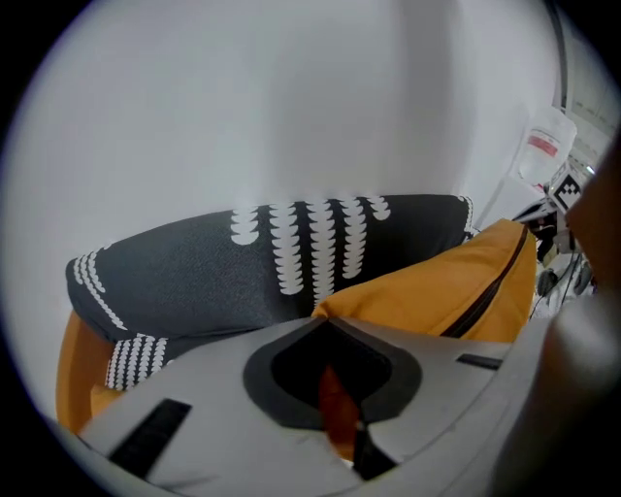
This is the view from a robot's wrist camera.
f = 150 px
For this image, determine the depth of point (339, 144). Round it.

The range from the camera to point (339, 144) is 8 inches.

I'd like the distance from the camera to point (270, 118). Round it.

The range from the camera to point (270, 118) is 6 inches.

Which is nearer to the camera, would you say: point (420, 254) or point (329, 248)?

In the comparison between point (420, 254) and point (329, 248), the closer to the camera is point (329, 248).

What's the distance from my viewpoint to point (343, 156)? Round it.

Point (343, 156) has a depth from the camera of 9 inches.

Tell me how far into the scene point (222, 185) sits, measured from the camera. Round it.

From the viewpoint of this photo, point (222, 185) is 8 inches away.

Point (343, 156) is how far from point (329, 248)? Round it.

The direct distance between point (329, 248) and point (343, 156) works out to 7 inches.

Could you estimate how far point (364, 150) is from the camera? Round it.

Measured from the camera, point (364, 150) is 9 inches away.

